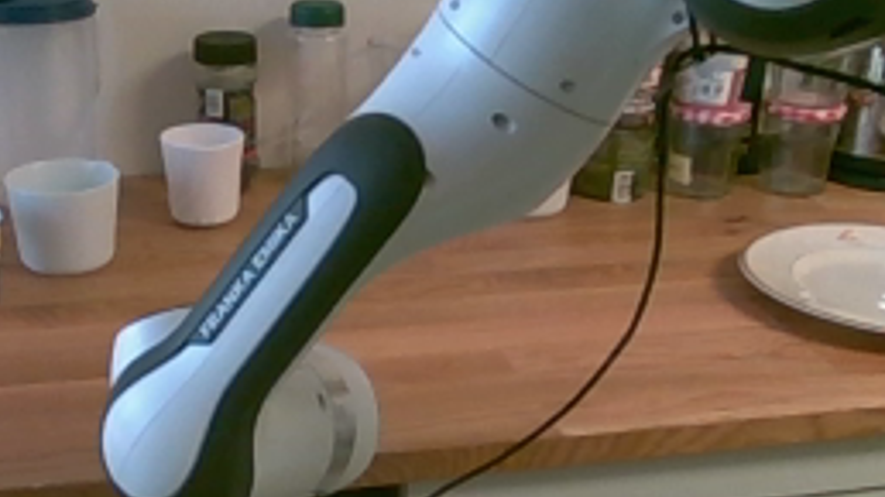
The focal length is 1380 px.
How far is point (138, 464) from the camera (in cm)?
72.8
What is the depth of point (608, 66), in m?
0.667
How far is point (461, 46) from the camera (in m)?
0.678
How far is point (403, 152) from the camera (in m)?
0.671
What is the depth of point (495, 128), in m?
0.675
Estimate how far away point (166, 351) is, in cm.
73.3
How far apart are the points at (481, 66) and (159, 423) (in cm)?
24.5
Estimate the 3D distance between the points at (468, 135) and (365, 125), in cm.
5.1
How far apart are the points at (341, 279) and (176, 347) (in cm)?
10.2
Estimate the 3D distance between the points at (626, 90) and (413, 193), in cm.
11.9
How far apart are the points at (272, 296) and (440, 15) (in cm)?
16.6
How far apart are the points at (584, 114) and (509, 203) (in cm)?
5.8
